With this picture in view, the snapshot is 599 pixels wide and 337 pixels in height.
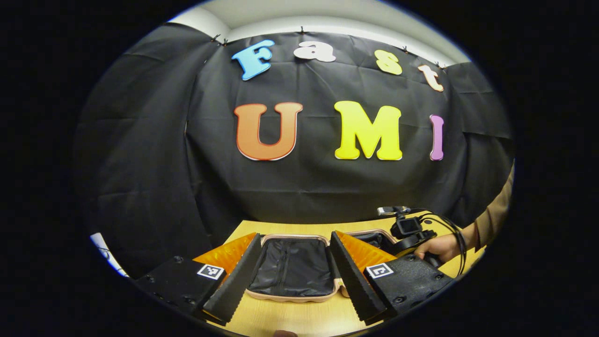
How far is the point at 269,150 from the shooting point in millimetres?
598

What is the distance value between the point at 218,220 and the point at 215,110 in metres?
0.619

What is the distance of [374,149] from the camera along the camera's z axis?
58.2 cm

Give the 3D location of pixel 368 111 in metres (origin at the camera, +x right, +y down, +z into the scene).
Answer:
(0.308, -0.298, 0.561)

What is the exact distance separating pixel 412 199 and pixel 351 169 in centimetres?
42.6

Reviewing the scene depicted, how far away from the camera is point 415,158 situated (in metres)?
0.575

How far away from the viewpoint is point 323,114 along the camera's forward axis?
0.572 m

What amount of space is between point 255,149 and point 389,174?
2.003 feet

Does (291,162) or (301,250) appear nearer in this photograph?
(301,250)

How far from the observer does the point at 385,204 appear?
2.011 ft

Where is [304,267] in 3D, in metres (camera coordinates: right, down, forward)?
(0.014, 0.286, 0.305)

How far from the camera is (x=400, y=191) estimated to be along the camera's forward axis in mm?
601

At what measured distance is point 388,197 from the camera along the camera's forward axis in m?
0.607

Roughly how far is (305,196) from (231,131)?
459mm

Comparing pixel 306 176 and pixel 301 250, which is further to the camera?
pixel 306 176

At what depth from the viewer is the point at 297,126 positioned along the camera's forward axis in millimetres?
582

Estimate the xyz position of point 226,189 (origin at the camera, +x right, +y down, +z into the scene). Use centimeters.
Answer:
(-33.2, 10.1, 62.0)

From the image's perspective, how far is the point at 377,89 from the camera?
54.3 cm

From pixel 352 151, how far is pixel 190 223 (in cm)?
82.3

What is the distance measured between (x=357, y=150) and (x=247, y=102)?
54.1 cm

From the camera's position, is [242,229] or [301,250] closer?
[301,250]
